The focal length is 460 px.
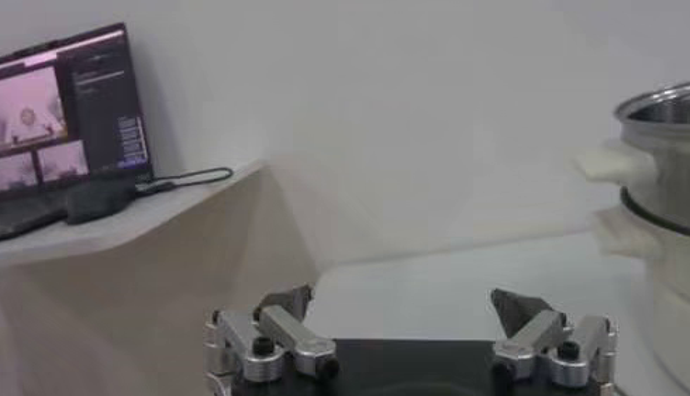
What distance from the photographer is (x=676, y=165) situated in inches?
11.24

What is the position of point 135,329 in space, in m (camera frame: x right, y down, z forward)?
(-0.398, 0.249, 0.928)

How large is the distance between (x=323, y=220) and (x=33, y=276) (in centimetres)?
60.7

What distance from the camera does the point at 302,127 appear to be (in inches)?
29.36

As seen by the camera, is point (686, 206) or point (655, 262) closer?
point (686, 206)

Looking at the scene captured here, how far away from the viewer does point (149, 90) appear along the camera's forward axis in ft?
2.616

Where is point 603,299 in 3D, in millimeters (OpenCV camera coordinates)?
(287, 113, 492)

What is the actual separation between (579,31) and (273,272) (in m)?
0.615

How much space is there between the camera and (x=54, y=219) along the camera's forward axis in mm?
603

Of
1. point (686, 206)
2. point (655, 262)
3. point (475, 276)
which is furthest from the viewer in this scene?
point (475, 276)

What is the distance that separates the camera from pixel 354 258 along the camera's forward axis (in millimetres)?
782

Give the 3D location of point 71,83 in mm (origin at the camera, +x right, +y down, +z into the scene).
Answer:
(-453, -190, 800)

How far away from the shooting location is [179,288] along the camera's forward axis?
0.885 m

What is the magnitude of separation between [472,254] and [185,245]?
506mm

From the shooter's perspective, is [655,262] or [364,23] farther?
[364,23]

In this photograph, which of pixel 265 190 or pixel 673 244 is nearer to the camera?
pixel 673 244

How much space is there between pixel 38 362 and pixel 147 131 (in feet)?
1.898

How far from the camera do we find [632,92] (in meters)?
0.604

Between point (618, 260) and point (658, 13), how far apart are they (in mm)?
332

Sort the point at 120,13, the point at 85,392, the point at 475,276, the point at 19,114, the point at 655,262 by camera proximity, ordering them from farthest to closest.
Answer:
the point at 85,392, the point at 19,114, the point at 120,13, the point at 475,276, the point at 655,262

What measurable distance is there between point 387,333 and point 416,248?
214 mm

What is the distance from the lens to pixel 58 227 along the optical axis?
567 mm

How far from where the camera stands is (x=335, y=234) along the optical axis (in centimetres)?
77.9
